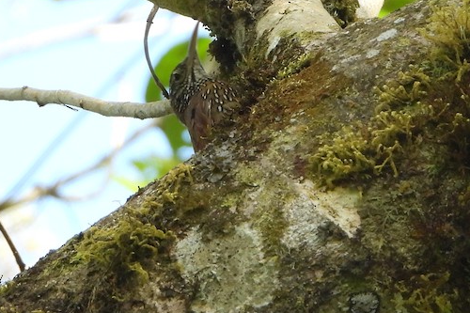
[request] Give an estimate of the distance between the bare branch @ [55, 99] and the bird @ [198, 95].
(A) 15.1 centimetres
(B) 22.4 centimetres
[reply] (A) 15.1 centimetres
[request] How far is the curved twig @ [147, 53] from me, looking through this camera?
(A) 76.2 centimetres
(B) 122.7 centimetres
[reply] (B) 122.7 centimetres
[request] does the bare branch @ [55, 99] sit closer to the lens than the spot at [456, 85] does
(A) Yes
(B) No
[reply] (B) No
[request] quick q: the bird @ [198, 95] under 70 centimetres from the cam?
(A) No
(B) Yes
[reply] (A) No
